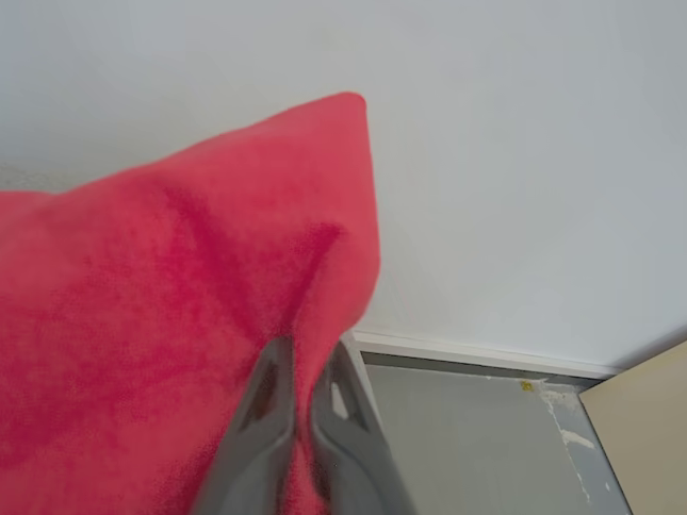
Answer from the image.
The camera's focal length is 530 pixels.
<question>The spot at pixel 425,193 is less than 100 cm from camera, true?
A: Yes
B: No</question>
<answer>A</answer>
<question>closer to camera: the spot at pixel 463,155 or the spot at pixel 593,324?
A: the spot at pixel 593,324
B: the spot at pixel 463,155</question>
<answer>B</answer>
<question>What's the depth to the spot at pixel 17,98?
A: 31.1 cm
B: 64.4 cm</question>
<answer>A</answer>
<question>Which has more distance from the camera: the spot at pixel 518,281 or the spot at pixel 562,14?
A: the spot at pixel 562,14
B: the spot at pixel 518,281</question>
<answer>B</answer>
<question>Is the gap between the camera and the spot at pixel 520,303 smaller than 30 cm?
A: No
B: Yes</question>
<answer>A</answer>
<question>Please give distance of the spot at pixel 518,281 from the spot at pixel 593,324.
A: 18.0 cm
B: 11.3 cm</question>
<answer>A</answer>
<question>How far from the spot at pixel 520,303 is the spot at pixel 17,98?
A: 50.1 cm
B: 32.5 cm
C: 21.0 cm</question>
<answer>A</answer>
